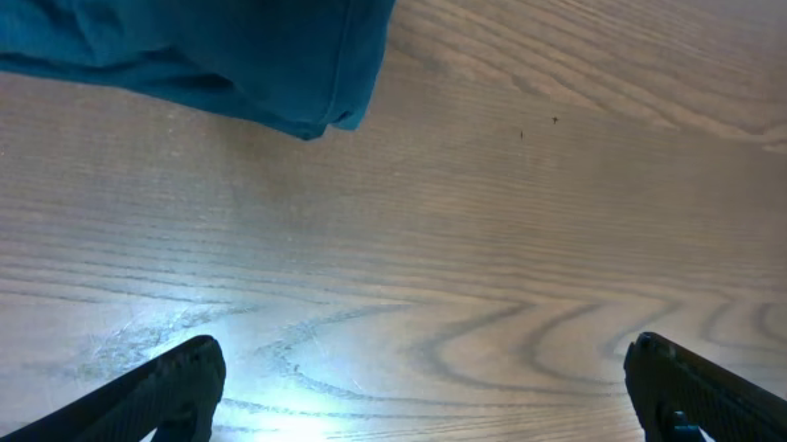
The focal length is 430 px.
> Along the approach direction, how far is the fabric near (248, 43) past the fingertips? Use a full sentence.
The approach-axis offset between the TCP and the fabric near (248, 43) is 0.144 meters.
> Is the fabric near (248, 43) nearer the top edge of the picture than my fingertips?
Yes.
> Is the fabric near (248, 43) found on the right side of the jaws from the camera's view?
No
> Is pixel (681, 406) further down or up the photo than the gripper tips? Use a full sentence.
In the photo, pixel (681, 406) appears further down.
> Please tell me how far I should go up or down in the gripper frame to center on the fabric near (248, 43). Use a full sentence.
The TCP, moving up or down in the tool frame to center on the fabric near (248, 43), needs to go 0.052 meters up.
